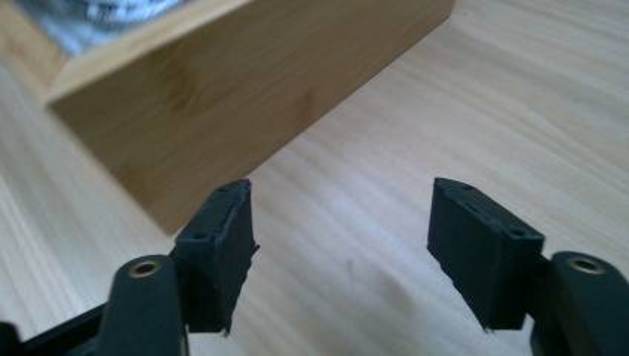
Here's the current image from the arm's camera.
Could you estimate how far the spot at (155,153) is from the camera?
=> It's about 106 mm away.
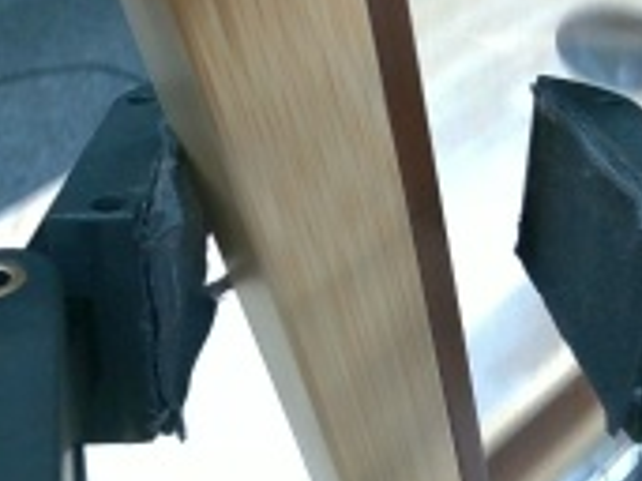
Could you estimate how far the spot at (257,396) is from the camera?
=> It's about 240 mm away.
